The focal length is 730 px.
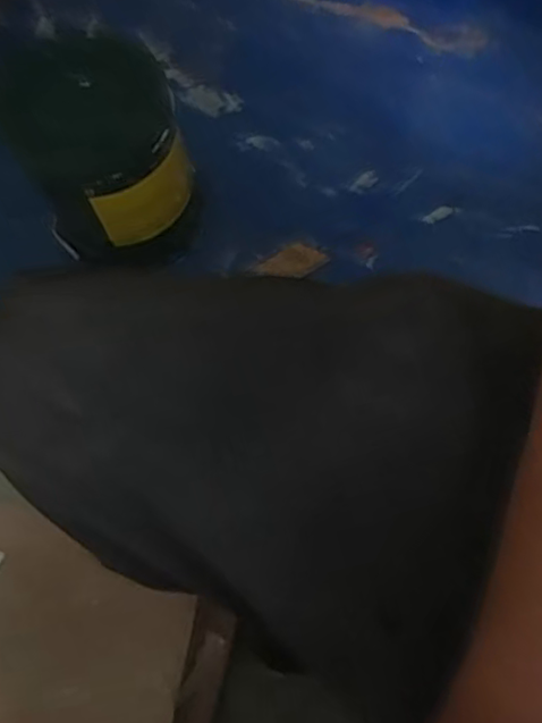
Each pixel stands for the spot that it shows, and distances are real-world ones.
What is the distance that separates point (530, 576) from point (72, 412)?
0.696 ft

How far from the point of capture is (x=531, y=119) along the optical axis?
3.264 ft

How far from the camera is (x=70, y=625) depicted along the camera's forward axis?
0.650 meters

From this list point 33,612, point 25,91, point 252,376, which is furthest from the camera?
point 25,91

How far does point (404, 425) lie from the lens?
0.333 metres

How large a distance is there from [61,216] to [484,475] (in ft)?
2.032

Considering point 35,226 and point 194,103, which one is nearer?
point 35,226

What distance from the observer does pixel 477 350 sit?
13.46 inches

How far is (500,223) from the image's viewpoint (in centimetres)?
90.3

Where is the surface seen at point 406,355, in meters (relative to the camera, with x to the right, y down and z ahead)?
(0.063, -0.003, 0.337)

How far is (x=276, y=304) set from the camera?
1.140ft

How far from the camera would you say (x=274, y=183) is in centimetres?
95.8

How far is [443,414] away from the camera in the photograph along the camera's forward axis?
1.090ft

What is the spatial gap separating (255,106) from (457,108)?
0.288m

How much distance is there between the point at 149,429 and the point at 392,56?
3.077 feet

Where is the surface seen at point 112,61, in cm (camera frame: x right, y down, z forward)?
(-17.4, -33.0, 80.8)

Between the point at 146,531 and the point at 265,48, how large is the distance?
3.137ft

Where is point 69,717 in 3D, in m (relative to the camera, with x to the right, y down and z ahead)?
(-0.168, 0.299, 0.627)

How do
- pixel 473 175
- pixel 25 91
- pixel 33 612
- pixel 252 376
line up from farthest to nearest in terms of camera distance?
pixel 473 175 → pixel 25 91 → pixel 33 612 → pixel 252 376

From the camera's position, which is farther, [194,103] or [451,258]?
[194,103]

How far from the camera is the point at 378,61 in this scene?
1.084 metres

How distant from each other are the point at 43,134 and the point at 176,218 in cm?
18.6
